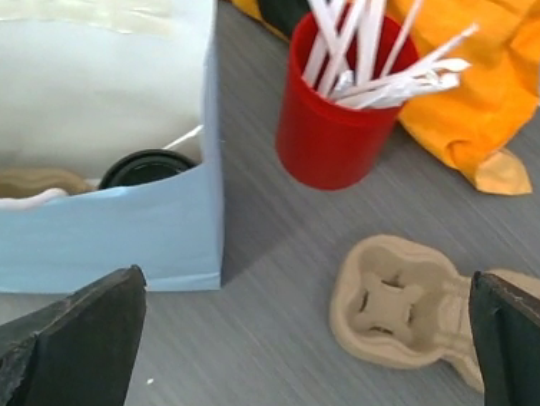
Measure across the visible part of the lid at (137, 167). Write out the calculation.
True size ~ 6.0 cm
Opposite edges: (105, 175), (186, 157)
Size in pixels = sqrt((186 - 105)**2 + (175 - 157)**2) = 83 px
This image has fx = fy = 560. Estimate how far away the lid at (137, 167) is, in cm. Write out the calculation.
Depth = focal length * true size / size in pixels = 560 * 6.0 / 83 = 40.5 cm
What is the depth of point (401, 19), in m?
0.494
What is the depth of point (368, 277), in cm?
50.9
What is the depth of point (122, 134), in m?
0.466
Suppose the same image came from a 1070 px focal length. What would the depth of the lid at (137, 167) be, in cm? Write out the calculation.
Depth = focal length * true size / size in pixels = 1070 * 6.0 / 83 = 77.3 cm
